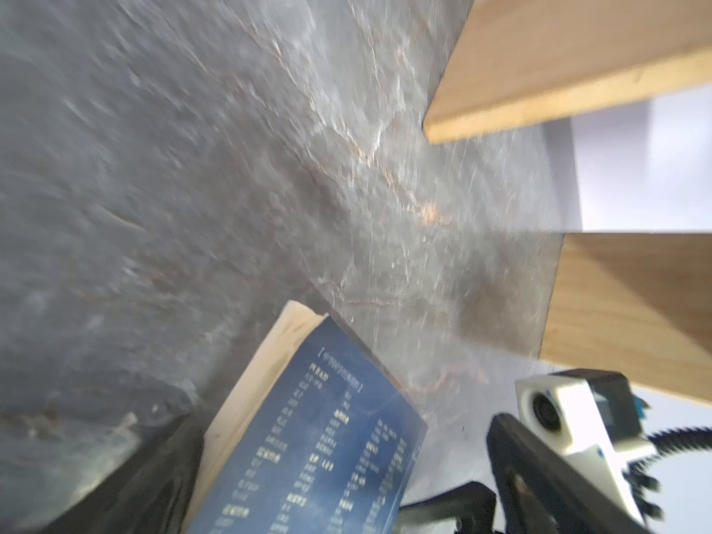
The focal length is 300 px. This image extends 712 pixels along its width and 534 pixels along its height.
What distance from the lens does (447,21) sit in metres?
0.191

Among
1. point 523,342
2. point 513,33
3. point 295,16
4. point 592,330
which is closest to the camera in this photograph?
point 295,16

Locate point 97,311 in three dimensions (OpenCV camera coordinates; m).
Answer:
(-0.069, 0.011, 0.075)

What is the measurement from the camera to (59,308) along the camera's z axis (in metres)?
0.070

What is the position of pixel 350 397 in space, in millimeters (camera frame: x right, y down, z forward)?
(-2, 49, 122)

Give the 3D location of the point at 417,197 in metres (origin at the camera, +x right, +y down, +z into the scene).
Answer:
(0.036, -0.039, 0.182)

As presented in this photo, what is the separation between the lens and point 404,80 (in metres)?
0.164

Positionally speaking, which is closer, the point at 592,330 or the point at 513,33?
the point at 513,33

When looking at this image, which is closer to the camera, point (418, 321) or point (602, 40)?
point (602, 40)

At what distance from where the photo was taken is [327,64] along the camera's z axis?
124 millimetres

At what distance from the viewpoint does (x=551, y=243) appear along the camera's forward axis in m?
0.438

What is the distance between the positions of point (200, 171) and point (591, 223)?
781 mm

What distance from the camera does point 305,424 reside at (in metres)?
0.105

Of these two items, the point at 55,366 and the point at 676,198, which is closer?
the point at 55,366

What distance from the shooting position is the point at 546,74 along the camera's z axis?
0.144 metres

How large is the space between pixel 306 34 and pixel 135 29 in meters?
0.061

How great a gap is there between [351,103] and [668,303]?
463 mm

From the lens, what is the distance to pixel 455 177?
0.705 ft

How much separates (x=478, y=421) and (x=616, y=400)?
0.477 feet

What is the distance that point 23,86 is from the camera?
62 millimetres

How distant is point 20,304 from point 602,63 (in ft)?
0.684

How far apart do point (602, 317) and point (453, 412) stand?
302 mm

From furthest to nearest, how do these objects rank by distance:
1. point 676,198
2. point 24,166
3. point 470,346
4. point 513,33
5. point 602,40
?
1. point 676,198
2. point 470,346
3. point 513,33
4. point 602,40
5. point 24,166
